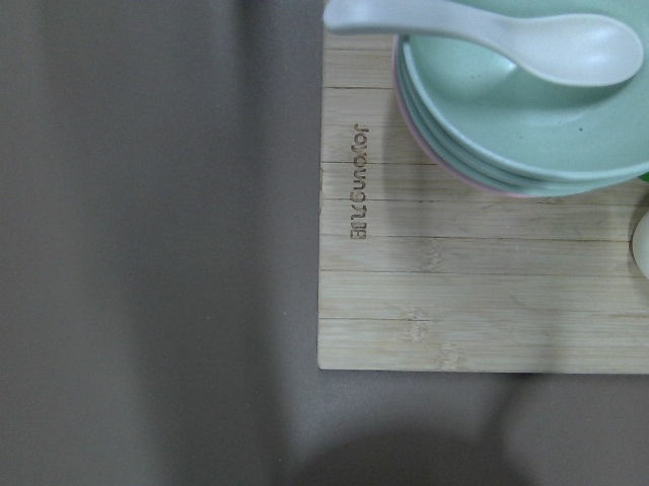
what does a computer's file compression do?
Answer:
it makes files take up less storage space by encoding their data more efficiently.
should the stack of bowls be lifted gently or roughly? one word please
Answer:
gently
At what distance from the camera does the spot at pixel (368,296) appear? Answer in m. Round it.
Answer:
0.30 m from the camera.
I'm wondering how far the wooden board at (456,284) is from the spot at pixel (566,22). Answer in m. Round it.
Answer:
Approximately 0.15 m.
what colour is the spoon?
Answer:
the spoon is white.
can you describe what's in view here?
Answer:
a light wooden board with joyoung branding sits on a dark grey surface. on it there's a stack of bowls, the top one pale green, with a white spoon resting across it. part of a white round object and a bit of something green show at the right edge.
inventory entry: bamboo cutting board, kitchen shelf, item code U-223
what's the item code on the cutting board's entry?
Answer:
it's U-223
Let me know the depth of the wooden board at (456,284). Answer in m. Round it.
Answer:
About 0.30 m from the camera.
